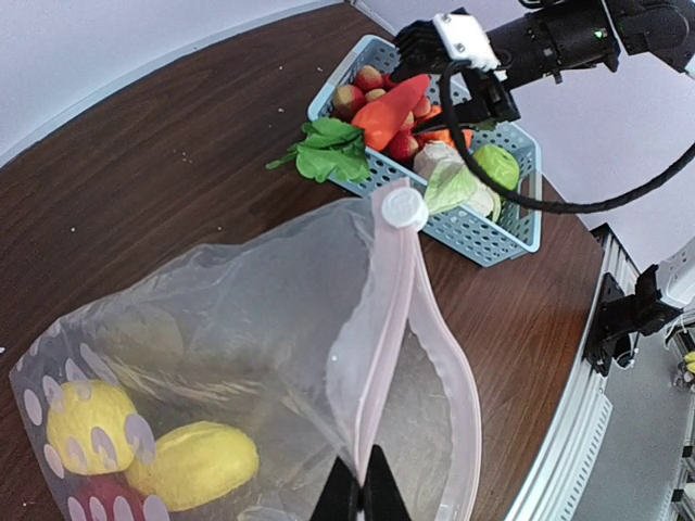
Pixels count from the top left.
What distance separates the spot at (394, 104) from the camera?
(A) 35.6 cm
(B) 16.4 cm
Answer: A
What distance separates the spot at (216, 129) from the camera?
(A) 38.0 cm
(B) 20.5 cm
(C) 70.3 cm
(D) 11.1 cm
Answer: A
What distance separates the spot at (83, 482) from the camera?
(A) 19.6 cm
(B) 42.3 cm
Answer: A
What distance separates the spot at (538, 449) from the camera?
(A) 76.8 cm
(B) 39.3 cm
(C) 150.3 cm
Answer: B
What distance separates the spot at (649, 441) from the camera?
(A) 81.8 cm
(B) 49.1 cm
Answer: B
What distance separates the spot at (206, 388) from the camera?
(A) 37.3 cm
(B) 26.2 cm
Answer: B
Distance from the spot at (394, 104) to the spot at (216, 129)?
(A) 20.4 cm
(B) 30.5 cm
Answer: A
what is distance of the spot at (394, 218) to the camera
(A) 3.6 cm
(B) 6.7 cm
(C) 23.0 cm
(D) 12.4 cm
Answer: D
